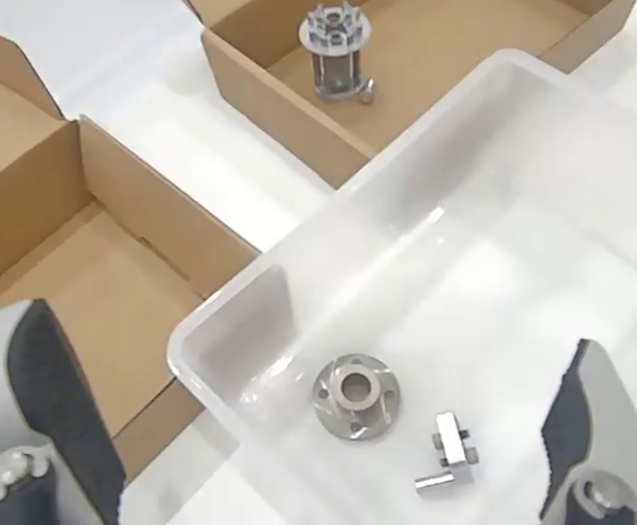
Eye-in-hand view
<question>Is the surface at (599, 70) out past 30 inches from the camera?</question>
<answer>no</answer>
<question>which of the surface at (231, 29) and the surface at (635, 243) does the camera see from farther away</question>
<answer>The surface at (231, 29) is further away.</answer>
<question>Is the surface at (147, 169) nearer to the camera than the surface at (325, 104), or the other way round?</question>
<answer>Looks like the surface at (147, 169).</answer>
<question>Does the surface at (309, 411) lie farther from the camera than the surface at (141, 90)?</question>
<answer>no</answer>
